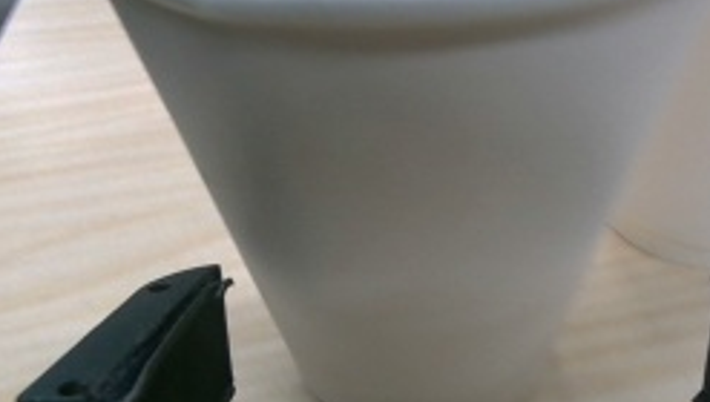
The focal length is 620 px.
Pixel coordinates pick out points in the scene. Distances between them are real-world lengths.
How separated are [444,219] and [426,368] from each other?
0.042 metres

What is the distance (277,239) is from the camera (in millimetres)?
90

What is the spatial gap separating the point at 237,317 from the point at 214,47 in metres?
0.114

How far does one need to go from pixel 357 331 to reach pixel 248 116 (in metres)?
0.046

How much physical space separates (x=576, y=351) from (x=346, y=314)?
7.8cm

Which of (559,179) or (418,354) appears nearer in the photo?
(559,179)

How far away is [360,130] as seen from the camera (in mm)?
67

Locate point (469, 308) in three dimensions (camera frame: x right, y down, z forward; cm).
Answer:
(1.8, 1.7, 9.5)

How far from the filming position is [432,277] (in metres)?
0.087

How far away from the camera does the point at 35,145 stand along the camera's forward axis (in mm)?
232

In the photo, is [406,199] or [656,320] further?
[656,320]

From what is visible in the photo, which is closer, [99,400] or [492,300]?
[99,400]

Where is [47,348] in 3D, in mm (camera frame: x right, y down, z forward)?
(-79, 38, 166)

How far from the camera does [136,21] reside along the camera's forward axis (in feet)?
0.234

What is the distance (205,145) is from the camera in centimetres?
8.3

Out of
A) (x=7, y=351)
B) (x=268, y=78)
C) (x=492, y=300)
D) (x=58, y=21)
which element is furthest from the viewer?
(x=58, y=21)

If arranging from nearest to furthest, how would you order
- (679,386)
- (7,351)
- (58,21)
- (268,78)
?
(268,78) < (679,386) < (7,351) < (58,21)

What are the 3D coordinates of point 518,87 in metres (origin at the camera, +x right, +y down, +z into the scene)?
(0.017, -0.011, 0.062)

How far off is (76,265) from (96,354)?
125 mm

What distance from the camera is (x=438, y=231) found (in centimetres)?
7.9

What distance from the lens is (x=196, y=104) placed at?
0.076m

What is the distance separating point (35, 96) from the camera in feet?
0.839

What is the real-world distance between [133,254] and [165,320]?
11.4 centimetres
